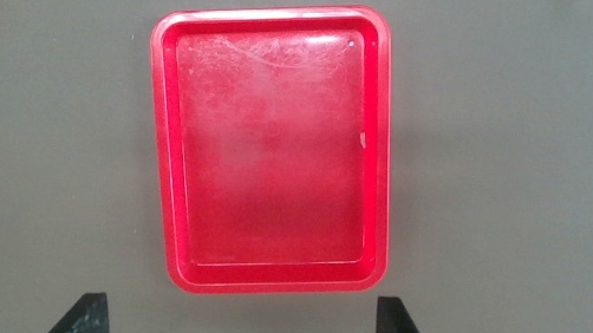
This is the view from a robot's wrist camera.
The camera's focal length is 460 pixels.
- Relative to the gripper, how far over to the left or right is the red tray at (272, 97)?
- 0.9 cm right
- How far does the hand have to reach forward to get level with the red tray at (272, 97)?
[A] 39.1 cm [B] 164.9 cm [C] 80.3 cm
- A
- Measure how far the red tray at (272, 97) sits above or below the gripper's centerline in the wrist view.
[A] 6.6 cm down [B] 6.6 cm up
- B
